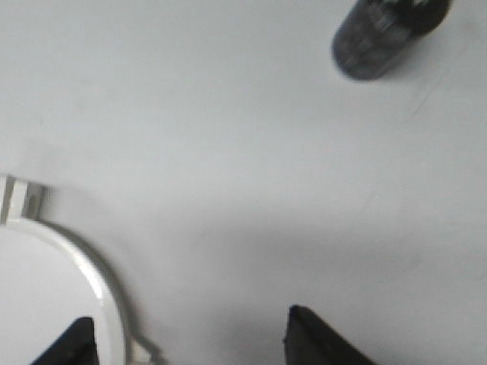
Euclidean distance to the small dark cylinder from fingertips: 13.5 cm.
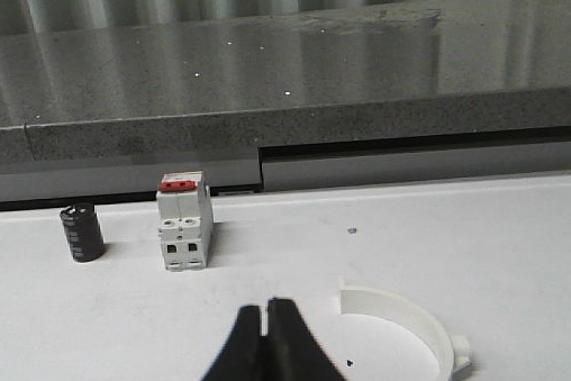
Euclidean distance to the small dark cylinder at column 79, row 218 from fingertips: 39.8 cm.
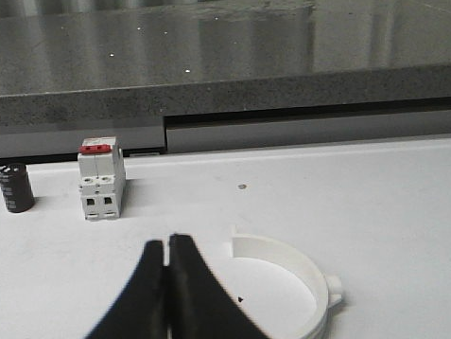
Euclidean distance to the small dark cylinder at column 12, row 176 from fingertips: 39.9 cm.
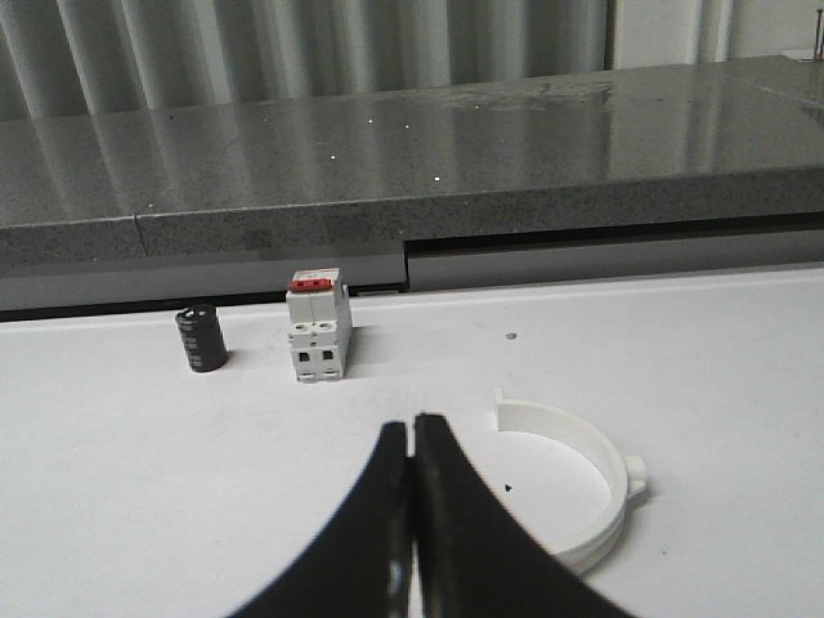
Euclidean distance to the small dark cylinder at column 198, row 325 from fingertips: 39.8 cm.
